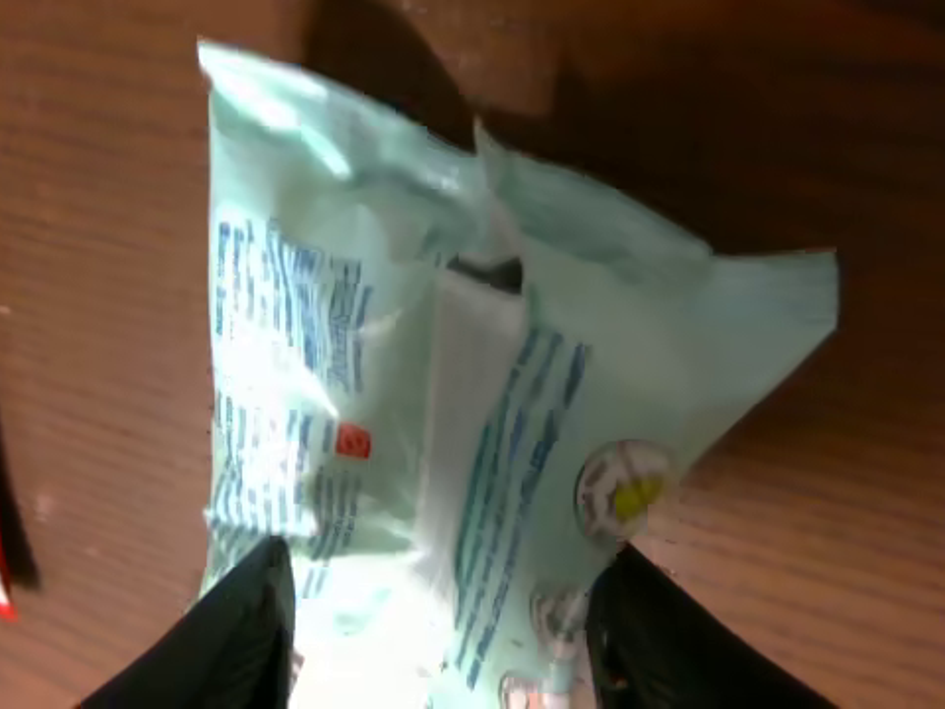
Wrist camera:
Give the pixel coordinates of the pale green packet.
x=390, y=375
